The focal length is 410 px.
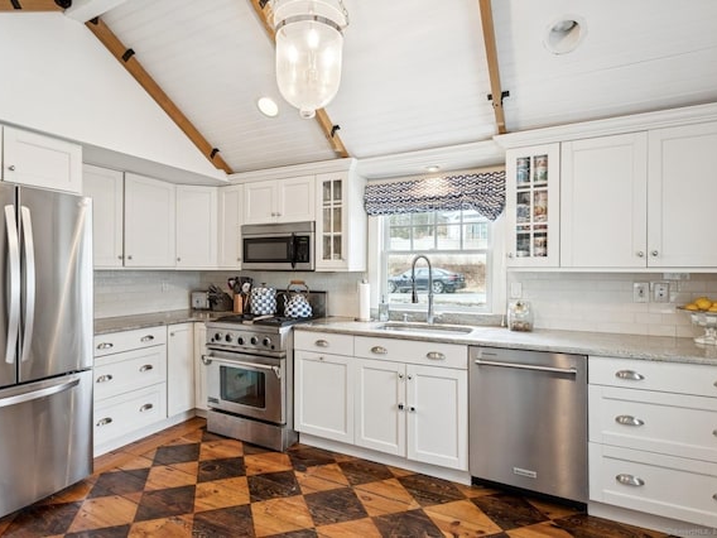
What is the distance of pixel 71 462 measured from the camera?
2.38 m

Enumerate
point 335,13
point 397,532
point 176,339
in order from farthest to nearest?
point 176,339, point 397,532, point 335,13

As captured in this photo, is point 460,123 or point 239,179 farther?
point 239,179

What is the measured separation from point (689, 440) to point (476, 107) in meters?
2.20

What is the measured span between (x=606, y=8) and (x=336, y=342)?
8.20 feet

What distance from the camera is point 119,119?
283 cm

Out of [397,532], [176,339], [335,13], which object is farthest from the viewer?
[176,339]

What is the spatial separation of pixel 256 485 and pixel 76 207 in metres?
2.04

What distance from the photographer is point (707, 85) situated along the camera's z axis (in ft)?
7.45

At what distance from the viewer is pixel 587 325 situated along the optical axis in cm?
286

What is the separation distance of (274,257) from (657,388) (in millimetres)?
2824

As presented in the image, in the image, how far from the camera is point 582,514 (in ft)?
7.57

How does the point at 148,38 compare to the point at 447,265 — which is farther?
the point at 447,265

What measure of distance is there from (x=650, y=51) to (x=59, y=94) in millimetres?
3405

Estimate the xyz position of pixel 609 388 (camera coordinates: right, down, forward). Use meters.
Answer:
(1.35, 0.65, 2.23)

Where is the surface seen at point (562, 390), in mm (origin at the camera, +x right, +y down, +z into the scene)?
(1148, 688, 2321)

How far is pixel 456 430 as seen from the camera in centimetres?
259

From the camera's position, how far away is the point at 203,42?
2698 millimetres

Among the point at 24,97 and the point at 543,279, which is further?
the point at 543,279

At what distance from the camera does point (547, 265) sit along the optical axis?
2683mm

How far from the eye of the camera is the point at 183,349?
3.49m

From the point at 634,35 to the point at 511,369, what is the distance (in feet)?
6.23

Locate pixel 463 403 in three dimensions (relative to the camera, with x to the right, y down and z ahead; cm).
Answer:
(66, 84, 256)
